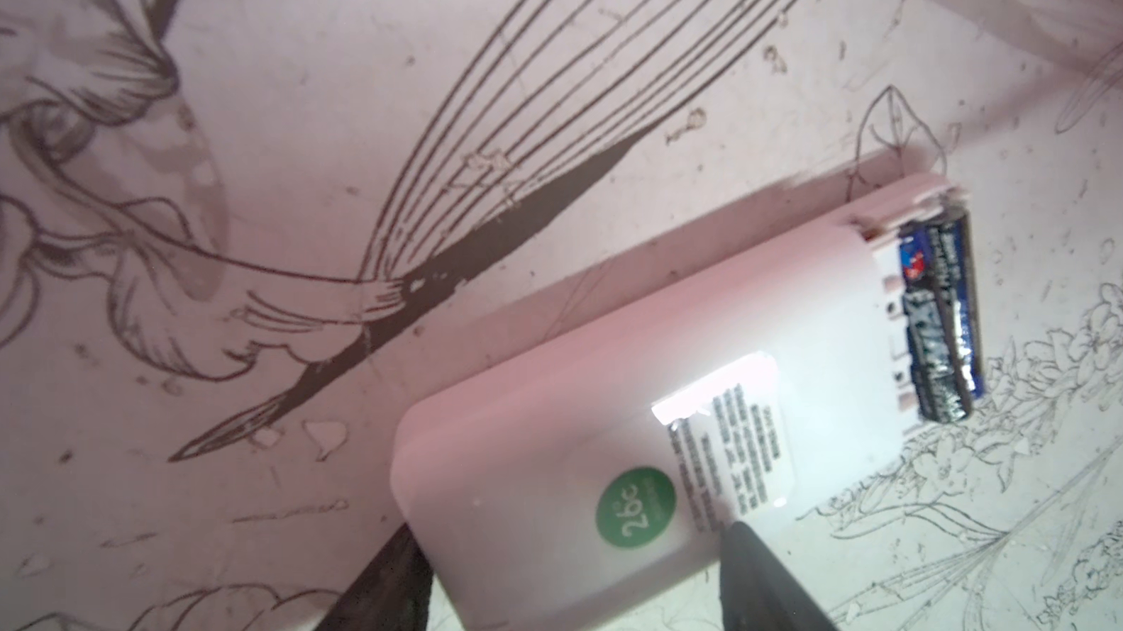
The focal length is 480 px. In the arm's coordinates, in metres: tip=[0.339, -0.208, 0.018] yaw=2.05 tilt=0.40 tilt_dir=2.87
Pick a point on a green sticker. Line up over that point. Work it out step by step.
Green sticker: at (634, 512)
Where the gripper would land: (568, 553)
Gap right in the picture ≈ 0.010 m
Gap up in the picture ≈ 0.012 m
Picture right, in the arm's axes = (cos(yaw), sin(yaw)) = (cos(2.05), sin(2.05)) = (-0.461, 0.887)
Picture up, in the arm's axes = (-sin(yaw), cos(yaw)) = (-0.887, -0.461)
Move = gap right × picture right + gap up × picture up = 0.010 × (-0.461, 0.887) + 0.012 × (-0.887, -0.461) = (-0.015, 0.003) m
Goal = tip + move = (0.339, -0.208) + (-0.015, 0.003) = (0.324, -0.205) m
Distance to move = √((-0.015)² + 0.003²) = 0.015 m
Lined up to begin with (within 0.02 m)? 0.015 < 0.02, so yes
